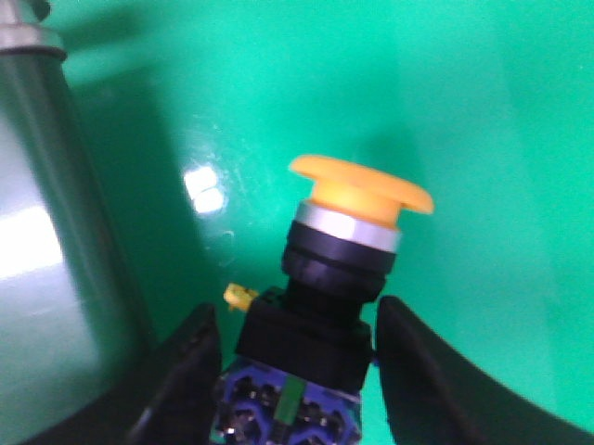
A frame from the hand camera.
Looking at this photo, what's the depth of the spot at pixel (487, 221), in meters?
It's about 0.186 m away.

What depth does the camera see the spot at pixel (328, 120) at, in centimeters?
The camera is 17.7 cm from the spot at pixel (328, 120).

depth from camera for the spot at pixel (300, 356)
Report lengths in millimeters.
Looks like 106 mm.

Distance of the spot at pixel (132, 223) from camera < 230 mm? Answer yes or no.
Yes

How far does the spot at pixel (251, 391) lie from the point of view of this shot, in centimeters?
Roughly 10.6 cm.

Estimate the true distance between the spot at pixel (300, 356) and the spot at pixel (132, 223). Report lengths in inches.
Estimated: 3.9 in.

